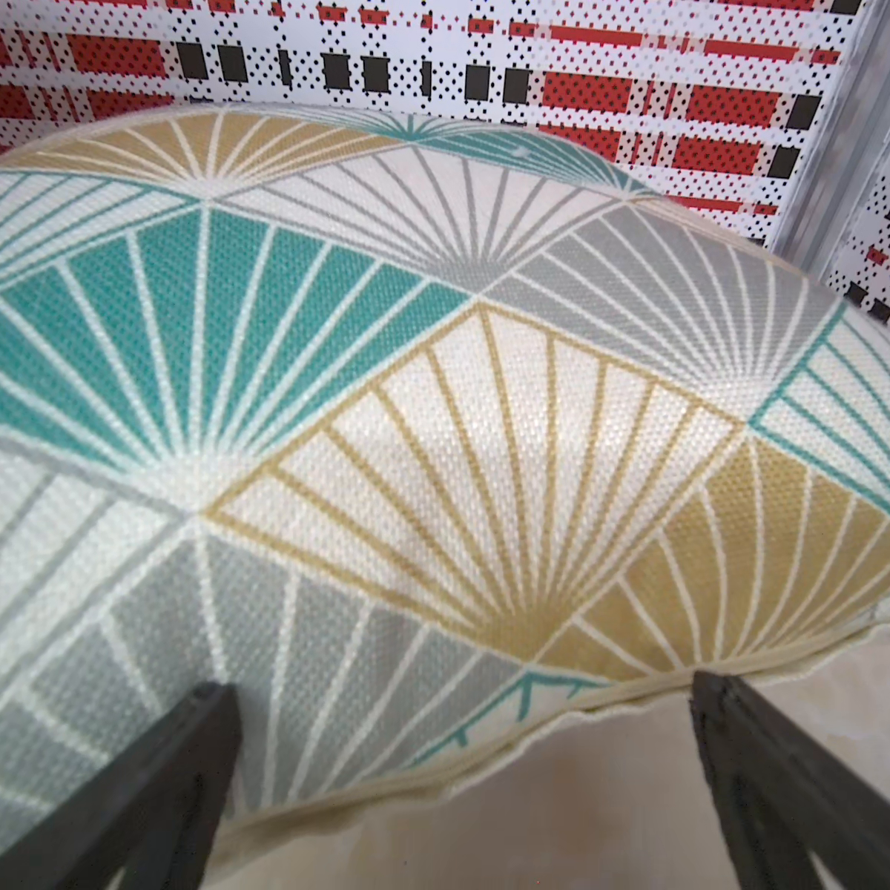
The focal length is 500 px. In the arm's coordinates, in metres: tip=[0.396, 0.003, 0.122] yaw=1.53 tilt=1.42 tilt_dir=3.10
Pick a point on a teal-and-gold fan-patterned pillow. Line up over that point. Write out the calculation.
Teal-and-gold fan-patterned pillow: at (335, 412)
Where the gripper would land: (460, 778)
Error right in the image ≈ -0.030 m
Error up in the image ≈ 0.037 m
Image right, in the arm's axes = (cos(yaw), sin(yaw)) = (cos(1.53), sin(1.53)) = (0.041, 0.999)
Image up, in the arm's axes = (-sin(yaw), cos(yaw)) = (-0.999, 0.041)
Move = error right · image right + error up · image up = -0.030 · (0.041, 0.999) + 0.037 · (-0.999, 0.041) = (-0.038, -0.028) m
Target = tip + move = (0.396, 0.003) + (-0.038, -0.028) = (0.358, -0.025) m
Length of the move = √((-0.038)² + (-0.028)²) = 0.047 m
Already lined up (within 0.02 m)? 0.047 ≥ 0.02, so no
